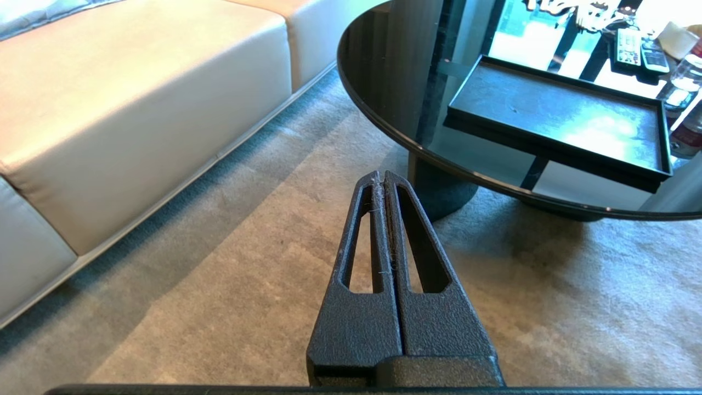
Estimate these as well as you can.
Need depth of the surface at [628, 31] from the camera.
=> 89 centimeters
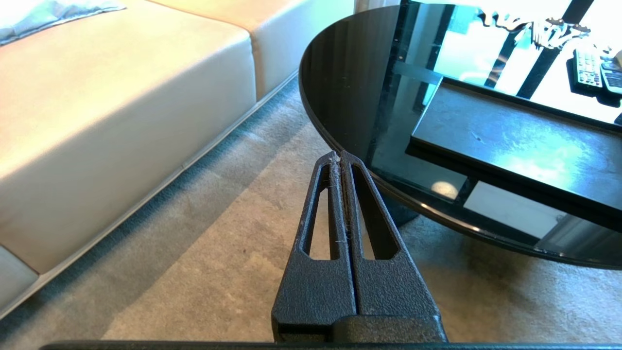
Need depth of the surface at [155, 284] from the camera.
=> 83 centimeters
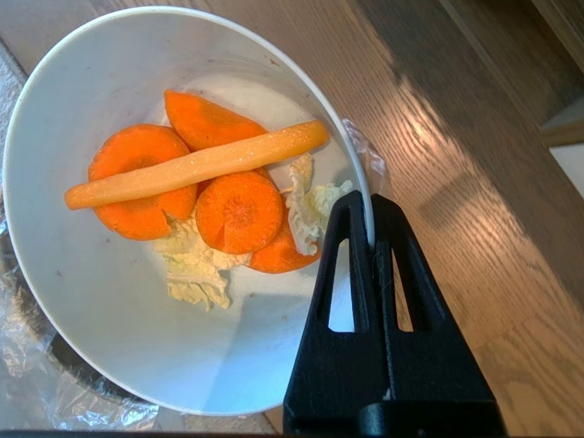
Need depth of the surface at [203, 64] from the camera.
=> 14 centimeters
